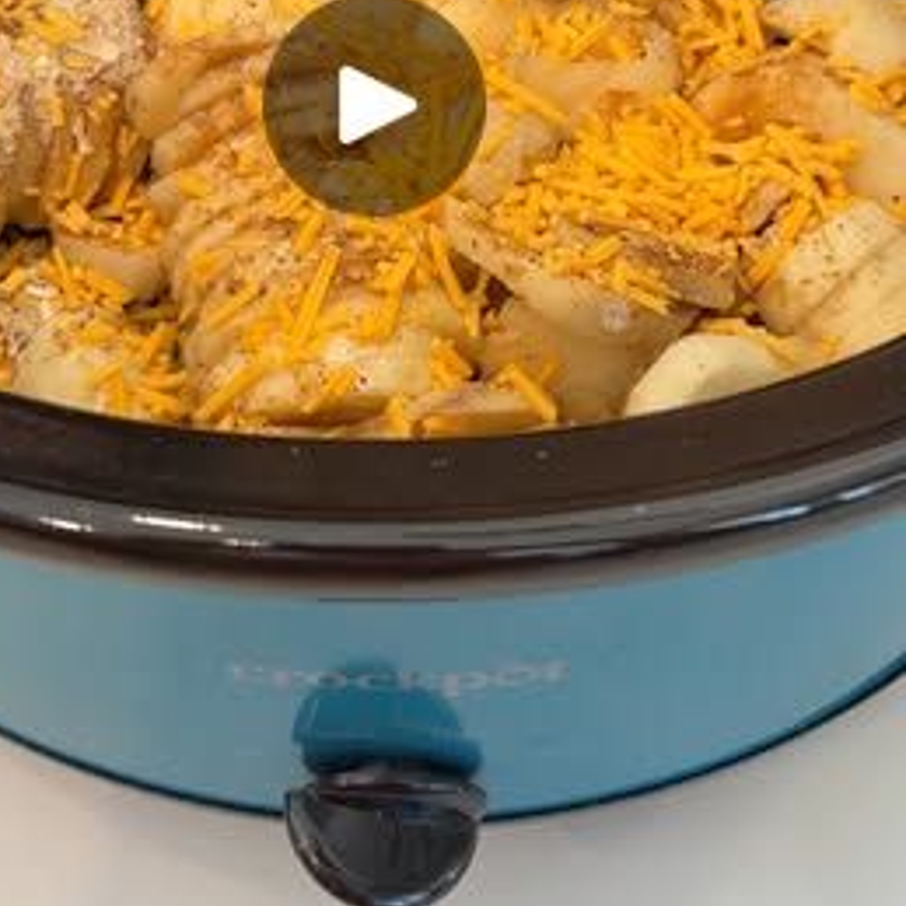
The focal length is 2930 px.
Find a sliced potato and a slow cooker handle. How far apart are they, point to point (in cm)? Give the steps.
Sliced potato: at (578, 344), depth ≈ 80.1 cm
Slow cooker handle: at (386, 834), depth ≈ 72.3 cm
Offset across the image ≈ 12.6 cm
Depth offset = 80.1 − 72.3 = 7.8 cm
Total distance = √(offset across the image² + depth offset²) = √(12.6² + 7.8²) = 14.8 cm
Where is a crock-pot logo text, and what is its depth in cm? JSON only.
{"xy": [400, 680], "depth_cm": 71.3}
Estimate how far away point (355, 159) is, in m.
0.855
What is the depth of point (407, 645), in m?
0.694
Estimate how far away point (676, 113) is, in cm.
87.2
